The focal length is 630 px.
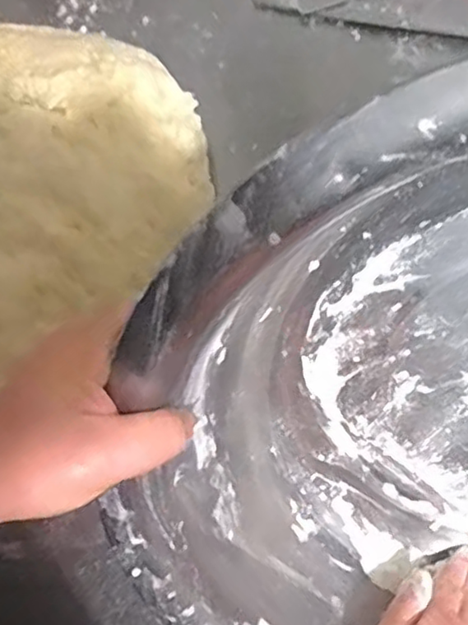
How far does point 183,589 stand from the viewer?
312mm

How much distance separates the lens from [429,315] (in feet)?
1.092

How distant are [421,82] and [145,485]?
194 mm

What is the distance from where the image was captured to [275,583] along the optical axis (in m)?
0.361

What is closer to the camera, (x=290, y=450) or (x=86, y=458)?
(x=86, y=458)

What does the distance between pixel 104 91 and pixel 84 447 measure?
36.1 cm

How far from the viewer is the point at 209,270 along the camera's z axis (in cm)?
20.4

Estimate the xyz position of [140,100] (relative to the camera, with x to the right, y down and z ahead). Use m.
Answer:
(-0.071, -0.164, 0.535)

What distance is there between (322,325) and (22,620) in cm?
30.9

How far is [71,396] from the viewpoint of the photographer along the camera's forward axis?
0.236 meters

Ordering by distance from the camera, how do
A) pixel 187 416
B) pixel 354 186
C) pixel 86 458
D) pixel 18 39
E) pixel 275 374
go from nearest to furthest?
pixel 354 186 < pixel 86 458 < pixel 187 416 < pixel 275 374 < pixel 18 39

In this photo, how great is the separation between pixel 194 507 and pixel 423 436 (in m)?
0.154

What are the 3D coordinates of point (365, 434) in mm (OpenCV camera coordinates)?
(84, 78, 385)

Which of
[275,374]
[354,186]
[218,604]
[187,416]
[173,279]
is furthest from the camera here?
[275,374]

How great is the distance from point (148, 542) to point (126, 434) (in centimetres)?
8.5

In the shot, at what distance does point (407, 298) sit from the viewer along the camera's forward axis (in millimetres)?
331

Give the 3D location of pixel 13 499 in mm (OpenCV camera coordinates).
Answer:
(-80, 69, 234)

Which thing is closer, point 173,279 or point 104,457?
point 173,279

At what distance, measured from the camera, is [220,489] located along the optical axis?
1.122 feet

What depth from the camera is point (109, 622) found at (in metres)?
0.438

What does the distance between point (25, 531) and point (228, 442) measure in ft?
0.652

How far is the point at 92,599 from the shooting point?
447 millimetres

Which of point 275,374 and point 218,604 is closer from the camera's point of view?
point 218,604
